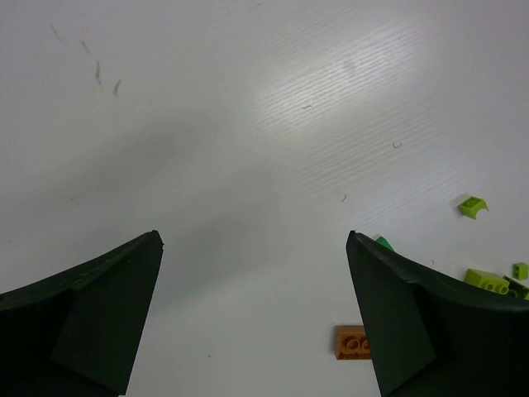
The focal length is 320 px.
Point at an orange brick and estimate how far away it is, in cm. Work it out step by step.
Pixel: (351, 339)
Endpoints: (353, 326), (353, 359)
Size in pixels = 359 - 326 = 33 px
Physical size ≈ 3.5 cm
Depth = focal length * physical size / size in pixels = 320 * 3.5 / 33 = 33.9 cm
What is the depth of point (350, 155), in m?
0.29
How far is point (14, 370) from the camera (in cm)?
6.4
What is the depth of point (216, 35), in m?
0.26
